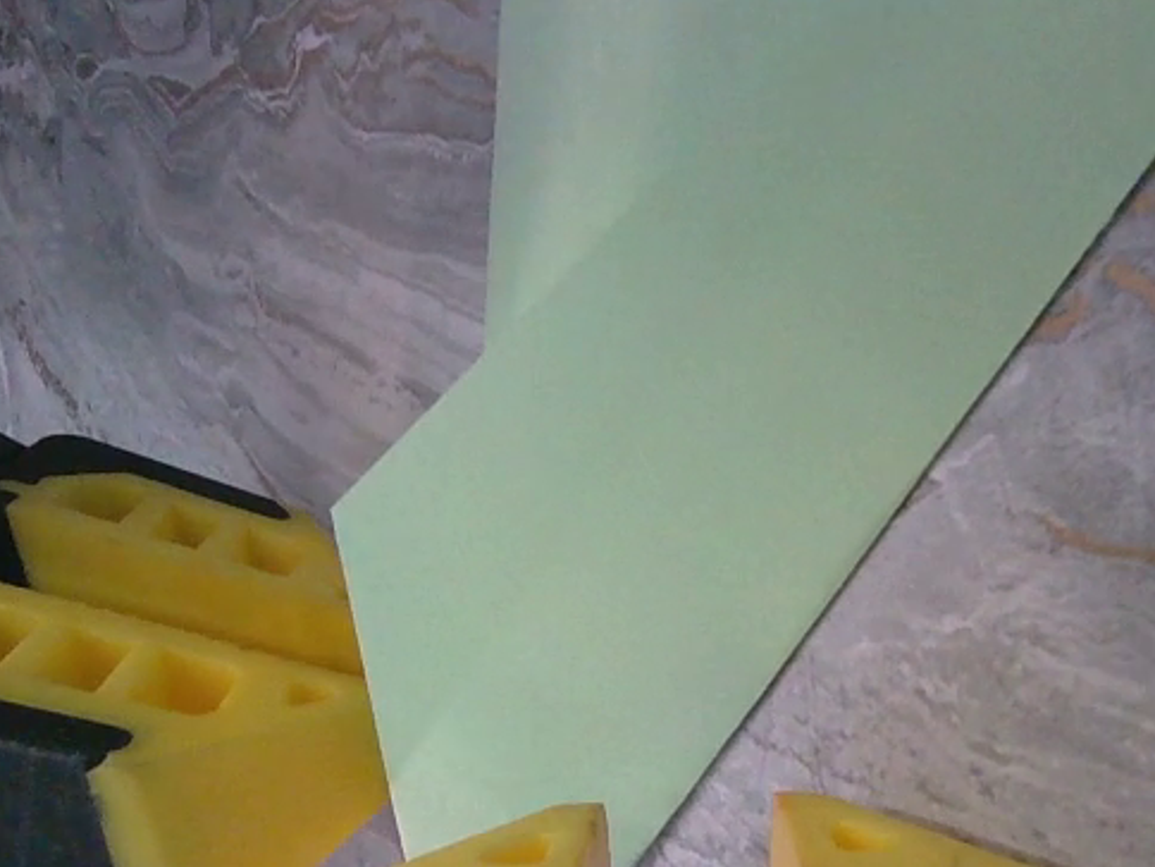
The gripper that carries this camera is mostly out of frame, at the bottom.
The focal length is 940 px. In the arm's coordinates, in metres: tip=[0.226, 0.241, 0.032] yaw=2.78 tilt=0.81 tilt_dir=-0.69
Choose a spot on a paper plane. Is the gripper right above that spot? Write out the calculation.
Paper plane: at (822, 275)
Spot straight below the gripper: (798, 779)
Error right in the picture ≈ 0.005 m
Error up in the picture ≈ 0.055 m
Picture right, in the arm's axes = (cos(yaw), sin(yaw)) = (cos(2.78), sin(2.78)) = (-0.935, 0.354)
Picture up, in the arm's axes = (-sin(yaw), cos(yaw)) = (-0.354, -0.935)
Move = error right · picture right + error up · picture up = 0.005 · (-0.935, 0.354) + 0.055 · (-0.354, -0.935) = (-0.024, -0.050) m
Target = tip + move = (0.226, 0.241) + (-0.024, -0.050) = (0.202, 0.191) m
Length of the move = √((-0.024)² + (-0.050)²) = 0.055 m
Lined up (within 0.02 m)? 0.055 ≥ 0.02, so no
